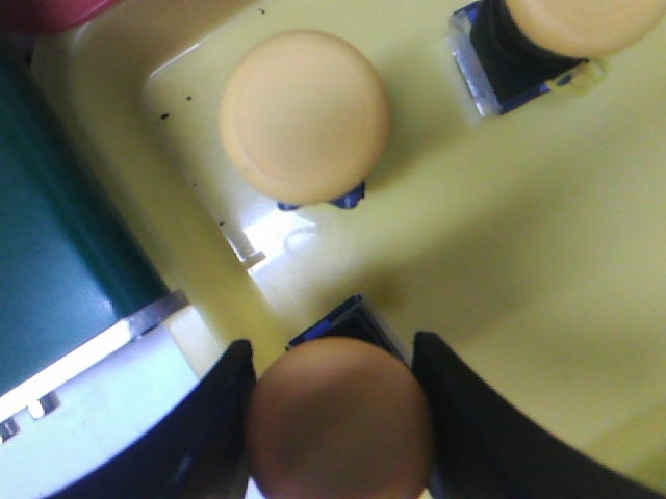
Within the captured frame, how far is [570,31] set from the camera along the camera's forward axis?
0.369 ft

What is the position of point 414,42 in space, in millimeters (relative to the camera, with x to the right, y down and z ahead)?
(31, -71, 186)

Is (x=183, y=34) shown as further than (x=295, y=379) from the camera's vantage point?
Yes

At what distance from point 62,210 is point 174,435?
2.99 inches

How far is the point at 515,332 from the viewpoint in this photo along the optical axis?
0.616 feet

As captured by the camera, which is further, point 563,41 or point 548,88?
point 548,88

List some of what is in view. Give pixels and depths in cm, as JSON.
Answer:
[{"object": "yellow tray", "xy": [541, 228], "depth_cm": 18.6}, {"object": "yellow button", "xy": [339, 419], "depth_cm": 9.2}]

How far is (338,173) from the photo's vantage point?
11.4 cm

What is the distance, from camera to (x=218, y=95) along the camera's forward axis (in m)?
0.191

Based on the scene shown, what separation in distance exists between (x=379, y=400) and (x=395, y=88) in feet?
0.417

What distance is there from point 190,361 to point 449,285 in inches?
3.71

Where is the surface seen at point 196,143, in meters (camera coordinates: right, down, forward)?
(-0.050, -0.035, 0.192)

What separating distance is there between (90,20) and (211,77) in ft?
0.143

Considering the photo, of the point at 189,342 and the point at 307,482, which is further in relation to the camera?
the point at 189,342

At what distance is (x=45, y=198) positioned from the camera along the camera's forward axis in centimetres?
12.7

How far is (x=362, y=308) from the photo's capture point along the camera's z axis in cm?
16.3

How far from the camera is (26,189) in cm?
12.7

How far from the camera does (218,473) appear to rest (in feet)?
0.254
